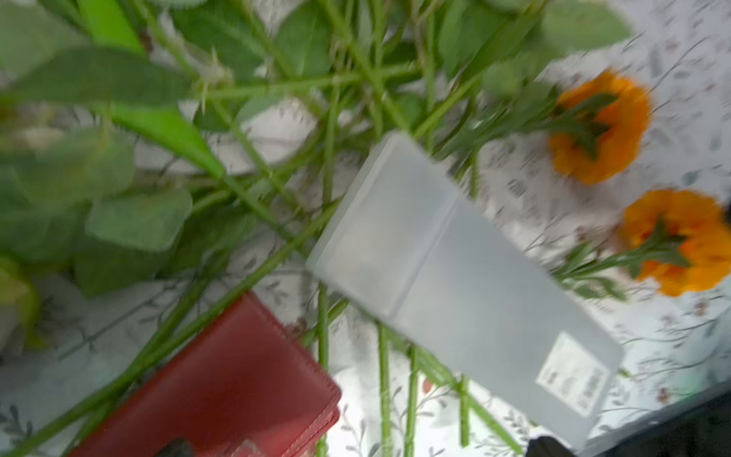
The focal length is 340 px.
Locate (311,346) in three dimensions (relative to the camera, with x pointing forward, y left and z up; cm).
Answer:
(19.2, 3.1, -6.4)

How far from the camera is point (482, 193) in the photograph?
25.3 centimetres

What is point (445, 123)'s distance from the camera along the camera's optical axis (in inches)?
9.67

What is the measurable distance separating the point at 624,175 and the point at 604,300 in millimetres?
107

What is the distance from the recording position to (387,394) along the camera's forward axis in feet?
0.604

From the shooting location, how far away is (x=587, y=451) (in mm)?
248

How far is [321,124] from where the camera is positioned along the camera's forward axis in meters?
0.216

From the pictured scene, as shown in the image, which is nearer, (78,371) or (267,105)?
(78,371)

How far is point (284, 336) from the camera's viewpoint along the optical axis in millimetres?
160

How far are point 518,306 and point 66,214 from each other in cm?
21.5

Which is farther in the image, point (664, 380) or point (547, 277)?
point (664, 380)

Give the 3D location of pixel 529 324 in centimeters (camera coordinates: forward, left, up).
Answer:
(19.0, -9.1, -5.1)

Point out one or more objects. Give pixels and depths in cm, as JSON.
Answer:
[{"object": "red stitched leather wallet", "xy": [211, 411], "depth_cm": 14.5}]

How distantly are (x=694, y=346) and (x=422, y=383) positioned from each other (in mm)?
278

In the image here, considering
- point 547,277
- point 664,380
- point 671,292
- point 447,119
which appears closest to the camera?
point 547,277

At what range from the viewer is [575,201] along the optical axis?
0.935ft

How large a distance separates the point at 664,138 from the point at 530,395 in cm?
29.1

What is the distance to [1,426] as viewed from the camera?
0.140 m
